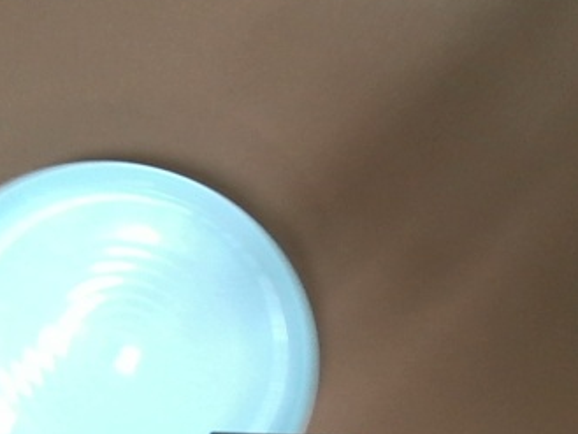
camera range to the point at (58, 297) (m) = 0.323
the point at (459, 102) camera depth (m) = 0.337
line length the point at (58, 297) to the point at (452, 109) (m) = 0.209
estimated depth of the point at (424, 241) (m) = 0.339
camera depth of the point at (524, 132) (m) = 0.339
camera depth of the point at (482, 139) (m) = 0.338
the point at (452, 109) z distance from camera (m) = 0.337
est. distance the point at (524, 132) to the point at (424, 241) (m) = 0.074
